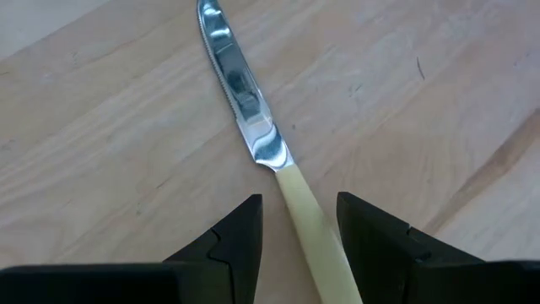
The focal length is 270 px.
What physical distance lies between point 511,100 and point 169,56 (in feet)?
0.607

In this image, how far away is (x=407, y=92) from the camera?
0.145 meters

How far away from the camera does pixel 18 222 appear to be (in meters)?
0.122

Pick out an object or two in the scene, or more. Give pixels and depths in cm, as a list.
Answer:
- table (422, 110): 14.2 cm
- cream-handled knife (252, 138): 12.8 cm

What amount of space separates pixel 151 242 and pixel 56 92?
91 mm

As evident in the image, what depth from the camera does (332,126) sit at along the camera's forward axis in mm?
139

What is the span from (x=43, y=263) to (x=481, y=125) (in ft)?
0.723

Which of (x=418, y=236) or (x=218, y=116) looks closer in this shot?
(x=418, y=236)

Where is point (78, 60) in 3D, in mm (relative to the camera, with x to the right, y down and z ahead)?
(-102, -50, 142)

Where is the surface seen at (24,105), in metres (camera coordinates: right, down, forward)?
(-0.123, -0.024, 0.135)

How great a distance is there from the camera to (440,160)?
0.137m

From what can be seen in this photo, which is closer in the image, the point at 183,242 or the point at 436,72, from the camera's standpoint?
the point at 183,242

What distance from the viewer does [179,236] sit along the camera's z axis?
0.124 m

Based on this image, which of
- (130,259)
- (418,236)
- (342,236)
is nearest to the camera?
(418,236)

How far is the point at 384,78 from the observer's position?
0.146 metres

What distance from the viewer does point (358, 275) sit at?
0.285ft

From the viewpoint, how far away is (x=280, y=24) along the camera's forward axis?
15.1cm

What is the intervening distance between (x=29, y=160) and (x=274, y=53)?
131 millimetres
